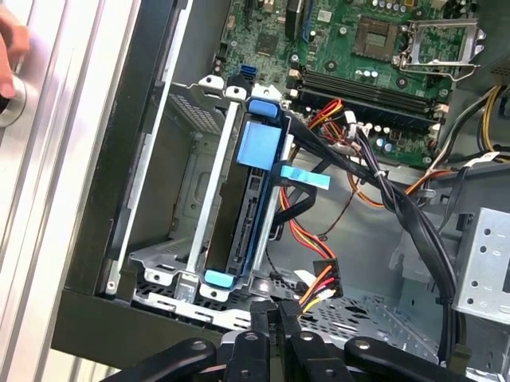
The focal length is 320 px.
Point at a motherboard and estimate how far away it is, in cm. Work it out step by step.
Position in the image: (321, 51)
Endpoints: (225, 27), (451, 87)
Apparent size = sqrt((451 - 225)^2 + (87 - 27)^2) = 234 px
Actual size: about 24.3 cm
Distance = focal length * actual size / apparent size = 320 * 24.3 / 234 = 33.2 cm
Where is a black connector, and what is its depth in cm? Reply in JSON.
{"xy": [319, 266], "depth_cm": 20.0}
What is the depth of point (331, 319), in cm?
23.0
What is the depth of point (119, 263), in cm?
18.2
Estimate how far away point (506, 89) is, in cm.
31.0
